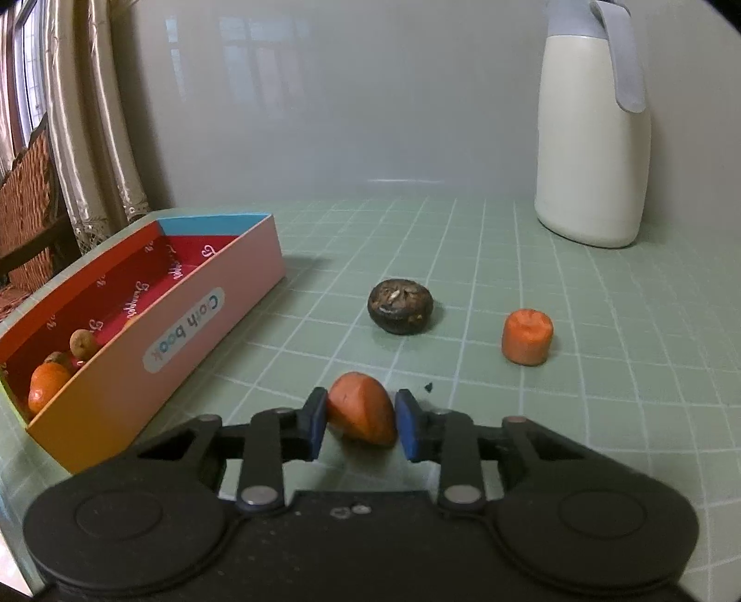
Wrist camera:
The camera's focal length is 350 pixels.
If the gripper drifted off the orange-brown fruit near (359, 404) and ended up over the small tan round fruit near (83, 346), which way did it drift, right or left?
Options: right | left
left

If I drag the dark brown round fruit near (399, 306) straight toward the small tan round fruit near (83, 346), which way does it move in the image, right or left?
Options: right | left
left

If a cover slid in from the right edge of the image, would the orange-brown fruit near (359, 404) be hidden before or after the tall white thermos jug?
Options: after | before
after

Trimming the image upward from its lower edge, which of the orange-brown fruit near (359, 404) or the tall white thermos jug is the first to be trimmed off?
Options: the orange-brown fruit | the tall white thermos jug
the orange-brown fruit

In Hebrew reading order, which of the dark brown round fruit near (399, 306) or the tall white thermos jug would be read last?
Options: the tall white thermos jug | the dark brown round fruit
the dark brown round fruit

